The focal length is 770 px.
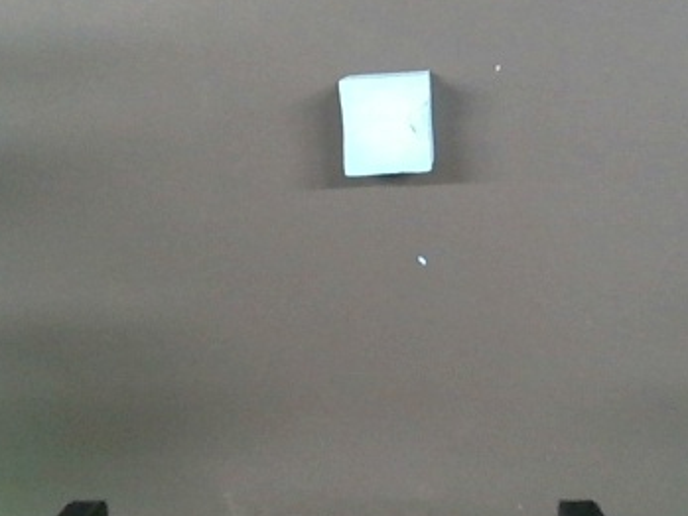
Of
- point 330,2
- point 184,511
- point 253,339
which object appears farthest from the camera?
point 184,511

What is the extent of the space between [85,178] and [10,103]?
0.076 meters

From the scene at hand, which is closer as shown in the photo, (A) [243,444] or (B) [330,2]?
(B) [330,2]

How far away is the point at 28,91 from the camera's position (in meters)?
0.565

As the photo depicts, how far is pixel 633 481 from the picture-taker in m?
0.602

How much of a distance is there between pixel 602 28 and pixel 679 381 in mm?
272

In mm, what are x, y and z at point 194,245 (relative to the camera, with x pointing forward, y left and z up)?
(585, 113, 10)

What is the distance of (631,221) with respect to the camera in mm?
548

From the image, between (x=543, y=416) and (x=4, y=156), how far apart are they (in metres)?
0.458

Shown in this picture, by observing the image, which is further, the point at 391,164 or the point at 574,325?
the point at 574,325

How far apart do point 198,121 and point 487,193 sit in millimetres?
217

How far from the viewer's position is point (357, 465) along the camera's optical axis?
24.44 inches

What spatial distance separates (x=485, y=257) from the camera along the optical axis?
566 mm

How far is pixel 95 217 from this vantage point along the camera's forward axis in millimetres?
586

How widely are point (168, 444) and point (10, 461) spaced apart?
0.140 metres

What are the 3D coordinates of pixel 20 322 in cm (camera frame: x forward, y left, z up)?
(61.6, 25.8, -5.1)

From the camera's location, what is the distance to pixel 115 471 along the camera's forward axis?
0.644 metres

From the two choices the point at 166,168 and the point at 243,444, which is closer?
the point at 166,168

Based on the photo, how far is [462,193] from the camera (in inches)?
21.86

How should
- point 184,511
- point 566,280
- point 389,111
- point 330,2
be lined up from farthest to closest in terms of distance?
1. point 184,511
2. point 566,280
3. point 330,2
4. point 389,111

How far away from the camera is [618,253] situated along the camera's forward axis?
1.821 feet

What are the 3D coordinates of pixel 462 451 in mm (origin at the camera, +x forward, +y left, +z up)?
(609, -95, -156)

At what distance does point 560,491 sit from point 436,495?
0.329ft
